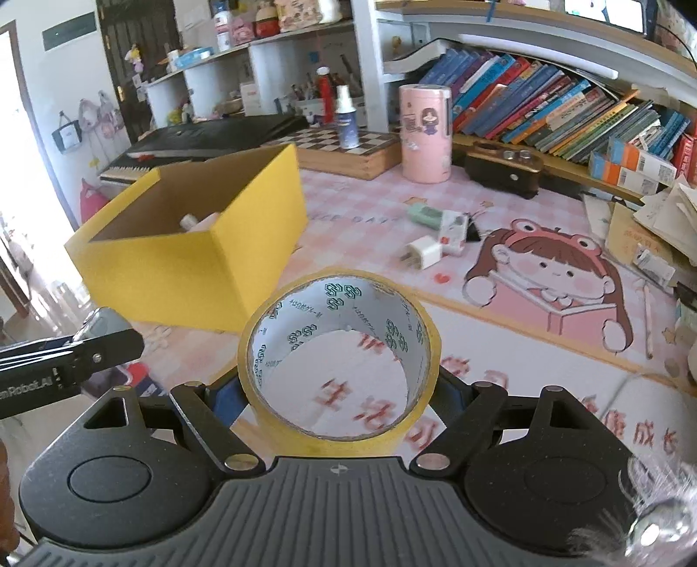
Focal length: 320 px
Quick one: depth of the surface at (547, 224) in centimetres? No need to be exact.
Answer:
39
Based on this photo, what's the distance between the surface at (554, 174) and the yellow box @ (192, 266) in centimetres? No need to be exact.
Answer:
59
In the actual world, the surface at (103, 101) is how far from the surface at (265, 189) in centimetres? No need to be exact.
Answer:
254
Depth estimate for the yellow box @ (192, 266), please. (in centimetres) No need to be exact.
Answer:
25
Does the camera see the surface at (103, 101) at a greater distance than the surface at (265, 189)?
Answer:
Yes.
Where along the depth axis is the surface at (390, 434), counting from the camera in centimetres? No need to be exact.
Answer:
9
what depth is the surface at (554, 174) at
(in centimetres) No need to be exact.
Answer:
46
